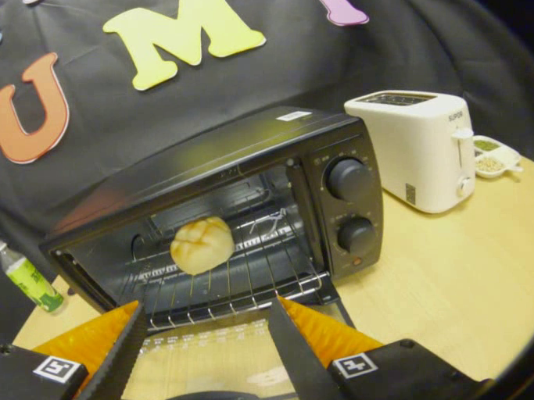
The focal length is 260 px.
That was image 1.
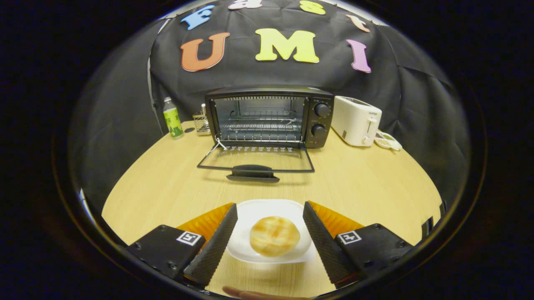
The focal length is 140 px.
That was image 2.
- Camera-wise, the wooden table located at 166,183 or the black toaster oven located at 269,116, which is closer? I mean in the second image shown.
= wooden table
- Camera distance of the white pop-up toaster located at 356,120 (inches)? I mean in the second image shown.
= 13.9
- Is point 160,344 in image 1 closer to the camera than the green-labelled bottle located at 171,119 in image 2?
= yep
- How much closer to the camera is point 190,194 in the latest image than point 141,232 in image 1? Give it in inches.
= 4.5
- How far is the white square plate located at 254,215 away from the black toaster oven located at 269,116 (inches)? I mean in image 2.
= 17.1
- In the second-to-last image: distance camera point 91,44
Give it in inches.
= 17.2
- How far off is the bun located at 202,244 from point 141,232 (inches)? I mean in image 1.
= 7.1
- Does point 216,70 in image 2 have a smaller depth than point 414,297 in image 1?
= nope
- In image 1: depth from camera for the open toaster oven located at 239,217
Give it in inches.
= 16.2
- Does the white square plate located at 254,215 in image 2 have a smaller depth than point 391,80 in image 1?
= yep
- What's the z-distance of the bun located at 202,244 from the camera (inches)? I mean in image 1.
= 9.6
